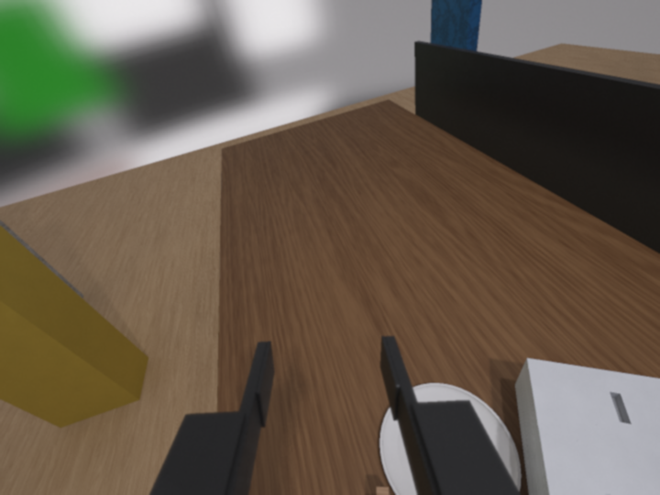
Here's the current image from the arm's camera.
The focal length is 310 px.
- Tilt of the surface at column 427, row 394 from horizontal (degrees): 18
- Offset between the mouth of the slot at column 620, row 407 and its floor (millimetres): 12
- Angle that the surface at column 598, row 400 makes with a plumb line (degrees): 90
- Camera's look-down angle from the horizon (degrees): 40
